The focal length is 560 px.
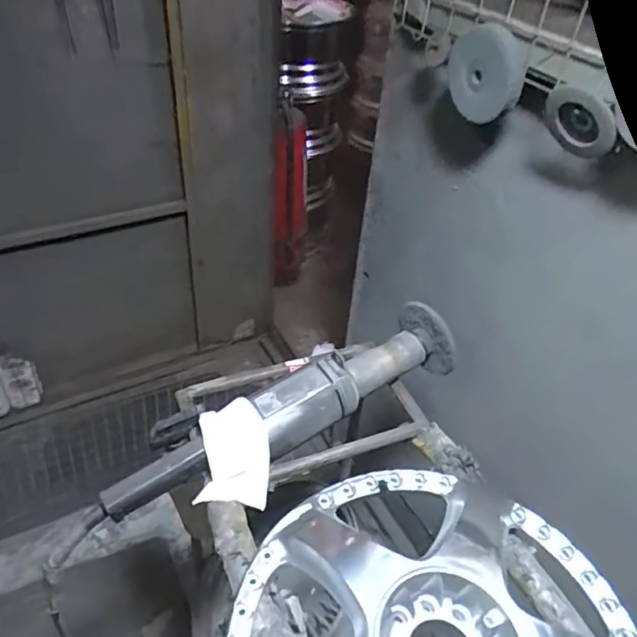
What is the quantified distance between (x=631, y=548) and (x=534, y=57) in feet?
2.11

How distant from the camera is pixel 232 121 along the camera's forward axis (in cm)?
141.9

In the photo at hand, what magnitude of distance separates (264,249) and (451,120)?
0.87 metres

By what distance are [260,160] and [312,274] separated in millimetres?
825

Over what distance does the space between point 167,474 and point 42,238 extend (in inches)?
35.08

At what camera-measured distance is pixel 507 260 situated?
84.9 cm

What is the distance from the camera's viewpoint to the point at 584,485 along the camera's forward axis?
77.0 centimetres

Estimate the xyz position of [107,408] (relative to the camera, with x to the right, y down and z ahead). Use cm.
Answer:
(-61.4, 26.2, 161.9)

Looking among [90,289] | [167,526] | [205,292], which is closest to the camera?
[167,526]

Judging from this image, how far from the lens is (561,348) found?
0.79 m

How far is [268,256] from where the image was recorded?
1678mm

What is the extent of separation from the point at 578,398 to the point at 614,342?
0.10 metres

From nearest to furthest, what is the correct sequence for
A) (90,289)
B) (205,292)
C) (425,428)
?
1. (425,428)
2. (90,289)
3. (205,292)

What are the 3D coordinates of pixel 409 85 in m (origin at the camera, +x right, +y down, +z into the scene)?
(0.148, -0.380, 0.905)

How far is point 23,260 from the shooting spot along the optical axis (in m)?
1.35

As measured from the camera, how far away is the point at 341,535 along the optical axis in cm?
67.4

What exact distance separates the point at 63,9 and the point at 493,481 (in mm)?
1225

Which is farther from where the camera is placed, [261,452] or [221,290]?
[221,290]

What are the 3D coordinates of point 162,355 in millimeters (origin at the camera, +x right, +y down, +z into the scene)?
(-474, 111, 1688)

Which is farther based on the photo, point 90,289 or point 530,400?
point 90,289

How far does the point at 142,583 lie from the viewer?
125.3cm

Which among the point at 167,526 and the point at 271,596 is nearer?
the point at 271,596

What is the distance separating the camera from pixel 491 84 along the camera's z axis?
2.299 ft
